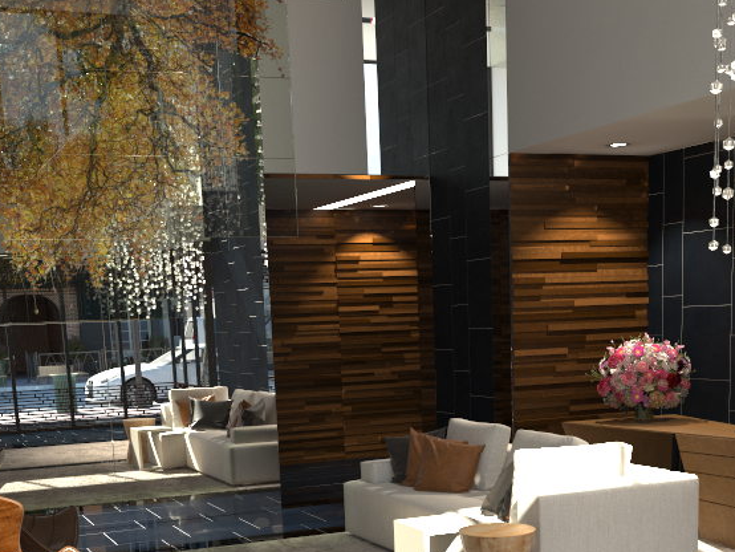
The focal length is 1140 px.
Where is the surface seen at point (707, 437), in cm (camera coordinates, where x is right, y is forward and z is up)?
(229, 762, -106)

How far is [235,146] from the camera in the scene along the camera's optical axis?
29.0ft

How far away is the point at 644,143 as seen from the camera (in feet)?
29.6

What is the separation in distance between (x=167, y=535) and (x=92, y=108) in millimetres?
3133

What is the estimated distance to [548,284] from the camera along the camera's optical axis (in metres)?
9.31

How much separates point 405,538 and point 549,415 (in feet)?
10.8

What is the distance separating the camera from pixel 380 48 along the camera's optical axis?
10.3 metres

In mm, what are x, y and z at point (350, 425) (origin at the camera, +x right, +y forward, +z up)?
(-195, 13202, -1700)

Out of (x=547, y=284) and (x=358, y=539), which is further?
(x=547, y=284)

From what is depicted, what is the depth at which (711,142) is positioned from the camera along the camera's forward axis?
8995mm

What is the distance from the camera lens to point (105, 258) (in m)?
8.40

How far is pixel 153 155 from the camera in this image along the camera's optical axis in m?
8.59

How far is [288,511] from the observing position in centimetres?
963

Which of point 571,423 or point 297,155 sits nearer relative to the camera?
point 571,423

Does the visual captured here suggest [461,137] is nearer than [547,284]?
No

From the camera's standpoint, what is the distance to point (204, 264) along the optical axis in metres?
9.64

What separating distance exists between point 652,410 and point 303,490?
12.1ft

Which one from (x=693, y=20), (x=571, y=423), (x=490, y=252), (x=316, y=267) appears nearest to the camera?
(x=693, y=20)

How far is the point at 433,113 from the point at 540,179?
4.86 ft

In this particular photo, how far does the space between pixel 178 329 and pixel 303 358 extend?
3.61 metres

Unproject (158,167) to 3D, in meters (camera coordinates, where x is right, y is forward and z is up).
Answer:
(-1.49, 8.59, 0.74)

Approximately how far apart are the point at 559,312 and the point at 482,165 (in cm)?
133

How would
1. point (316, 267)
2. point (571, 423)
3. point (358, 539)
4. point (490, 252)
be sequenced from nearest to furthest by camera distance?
point (358, 539)
point (571, 423)
point (490, 252)
point (316, 267)
